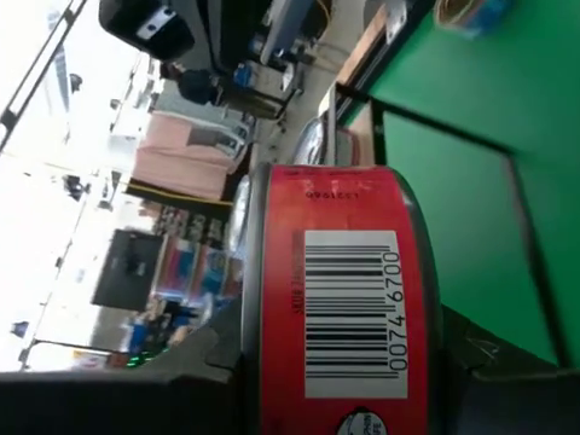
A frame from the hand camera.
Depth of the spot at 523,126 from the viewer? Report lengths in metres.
Somewhere near 0.351 m.
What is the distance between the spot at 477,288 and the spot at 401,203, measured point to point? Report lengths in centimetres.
32.2 cm or so.
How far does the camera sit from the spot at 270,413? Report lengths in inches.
Roughly 2.4 in from the viewpoint.
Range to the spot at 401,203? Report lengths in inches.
It's 3.0 in away.
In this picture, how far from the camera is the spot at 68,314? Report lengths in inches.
Around 151.9 in.
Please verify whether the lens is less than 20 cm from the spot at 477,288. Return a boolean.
False
